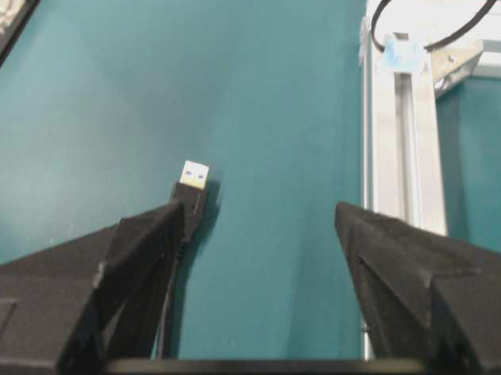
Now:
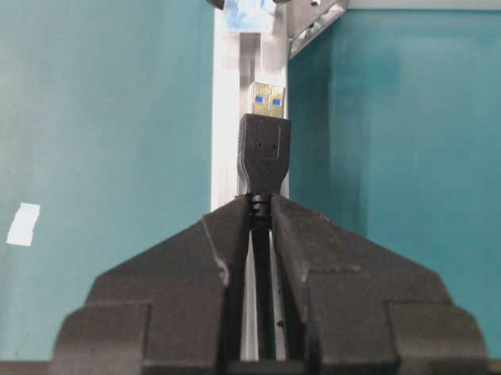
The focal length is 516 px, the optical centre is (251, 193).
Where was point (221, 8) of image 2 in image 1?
[382, 51]
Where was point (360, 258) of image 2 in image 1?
on the gripper
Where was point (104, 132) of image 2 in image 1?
[263, 152]
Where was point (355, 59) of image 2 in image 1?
[479, 113]
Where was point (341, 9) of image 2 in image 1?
[467, 73]
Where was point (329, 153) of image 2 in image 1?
[463, 183]
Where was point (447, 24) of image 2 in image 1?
out of view
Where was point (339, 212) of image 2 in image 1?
[476, 232]
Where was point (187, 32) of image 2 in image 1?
[335, 83]
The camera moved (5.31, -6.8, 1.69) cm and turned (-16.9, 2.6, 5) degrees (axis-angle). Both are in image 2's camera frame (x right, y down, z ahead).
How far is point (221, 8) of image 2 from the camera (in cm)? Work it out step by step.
Same point in image 1: (382, 51)
Lens distortion: small
Without the rotation = (382, 51) rotated by (16.9, -2.6, -5) degrees = (352, -142)
Disparity in y = -142 - 8 = -150 px
Pixels from centre = -142 - 193 = -335 px
Depth = (focal length * move down - pixels from centre * move ahead) / disparity = (516 * (-6.8) - (-335) * 1.69) / (-150) = (-3508.8 - (-566.15)) / (-150) = -2942.65 / (-150) = 19.6 cm
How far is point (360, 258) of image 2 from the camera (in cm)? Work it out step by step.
Same point in image 1: it moves with the camera, so can't triangulate
Depth by eye ~ 9.2 cm
